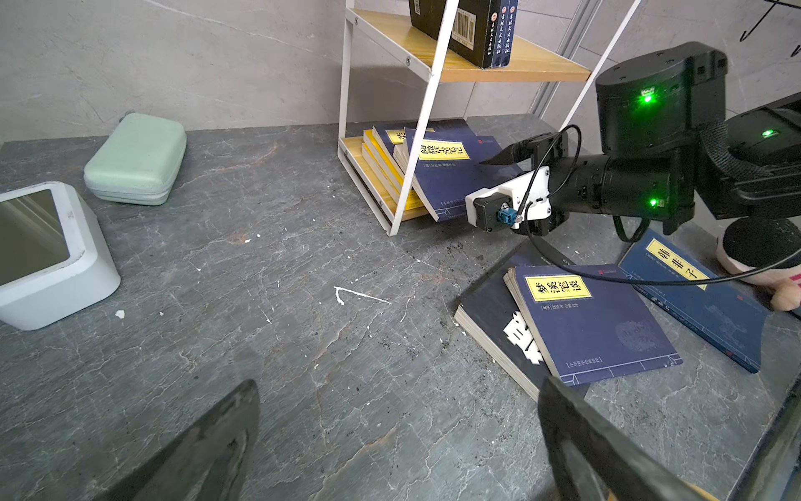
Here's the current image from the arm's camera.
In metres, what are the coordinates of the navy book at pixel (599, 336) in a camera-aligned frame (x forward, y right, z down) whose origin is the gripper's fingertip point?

(0.238, 0.237, 0.058)

